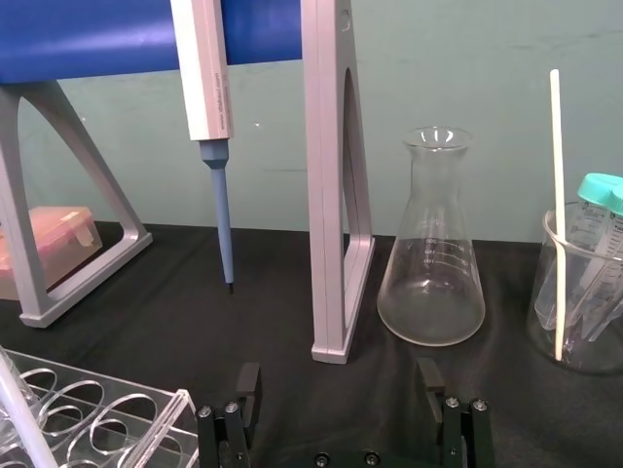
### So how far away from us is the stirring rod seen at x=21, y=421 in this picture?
The depth is 157mm.

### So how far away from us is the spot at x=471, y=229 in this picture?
The depth is 674mm.

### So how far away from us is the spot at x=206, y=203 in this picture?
The depth is 823mm.

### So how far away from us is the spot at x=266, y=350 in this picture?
The depth is 305mm.

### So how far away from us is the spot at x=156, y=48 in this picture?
The depth is 254mm.

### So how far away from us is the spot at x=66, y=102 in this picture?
The depth is 357mm.

